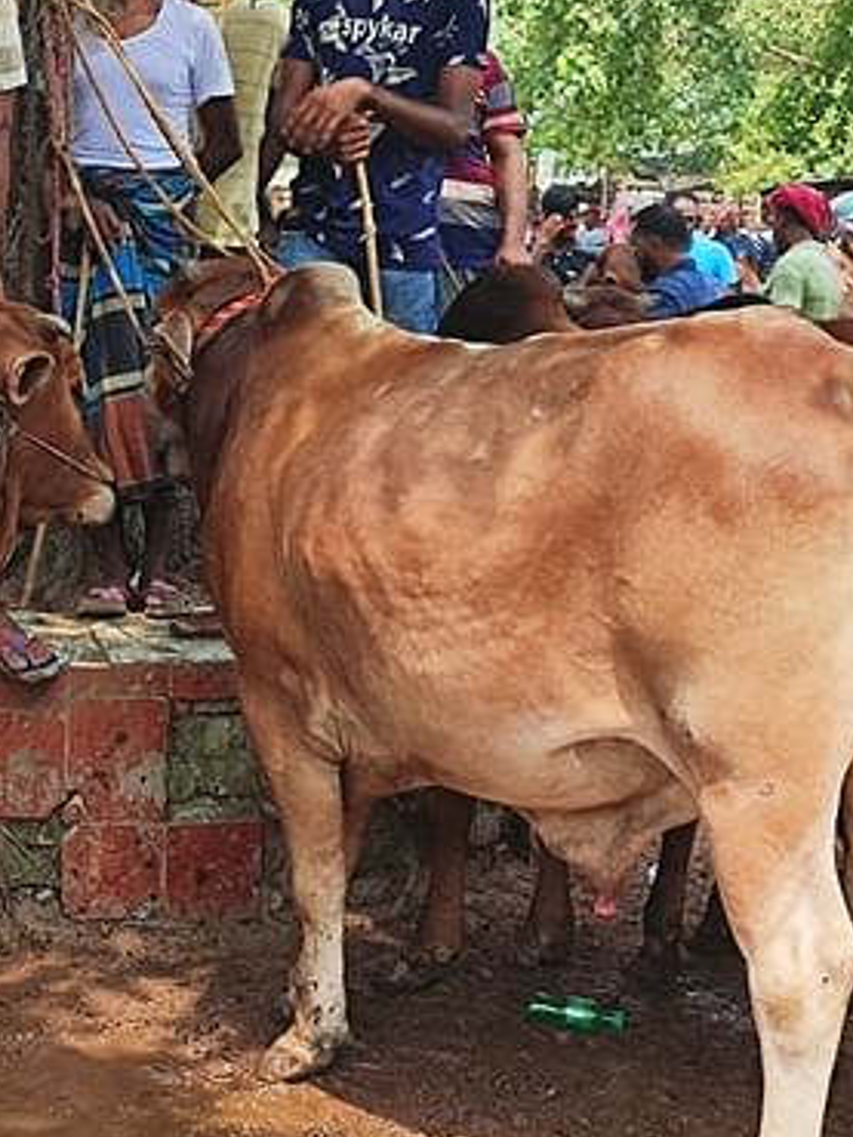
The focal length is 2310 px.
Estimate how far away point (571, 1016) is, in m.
5.512
